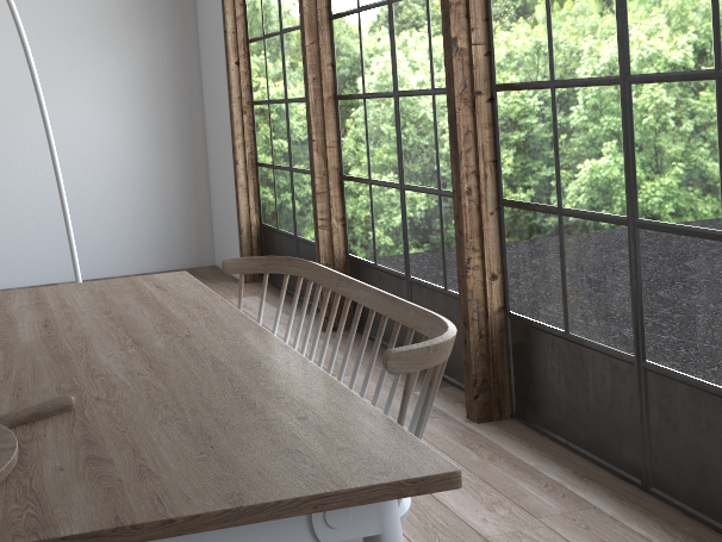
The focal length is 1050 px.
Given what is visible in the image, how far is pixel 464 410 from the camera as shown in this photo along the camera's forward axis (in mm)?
4374

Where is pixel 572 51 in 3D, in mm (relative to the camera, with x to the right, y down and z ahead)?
(685, -717, 3501)

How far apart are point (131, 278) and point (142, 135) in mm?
4859

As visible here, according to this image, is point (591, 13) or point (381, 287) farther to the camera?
point (381, 287)

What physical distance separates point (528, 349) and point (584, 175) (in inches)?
31.2

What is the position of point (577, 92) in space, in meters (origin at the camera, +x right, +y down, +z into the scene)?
(0.70, -0.58, 3.51)

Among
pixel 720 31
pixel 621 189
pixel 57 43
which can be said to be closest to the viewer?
pixel 720 31

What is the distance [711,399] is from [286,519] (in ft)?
6.18

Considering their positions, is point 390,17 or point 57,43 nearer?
point 390,17

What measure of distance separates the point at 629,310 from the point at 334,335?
2.55m

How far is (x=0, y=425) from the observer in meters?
1.80

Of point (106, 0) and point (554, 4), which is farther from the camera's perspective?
point (106, 0)

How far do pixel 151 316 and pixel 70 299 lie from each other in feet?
1.40

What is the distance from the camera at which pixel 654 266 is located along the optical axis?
10.7ft

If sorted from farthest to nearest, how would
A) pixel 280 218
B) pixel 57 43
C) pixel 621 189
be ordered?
pixel 57 43, pixel 280 218, pixel 621 189

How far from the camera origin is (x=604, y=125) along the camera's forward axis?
3397 mm

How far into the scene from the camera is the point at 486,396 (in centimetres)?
421

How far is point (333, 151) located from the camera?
18.7 ft

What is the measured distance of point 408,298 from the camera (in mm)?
5068

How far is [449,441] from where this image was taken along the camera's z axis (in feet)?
13.2

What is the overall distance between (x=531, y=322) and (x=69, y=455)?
8.35 ft

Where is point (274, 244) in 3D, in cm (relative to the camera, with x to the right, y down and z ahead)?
(-59, -18, 719)

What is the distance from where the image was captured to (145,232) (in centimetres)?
814
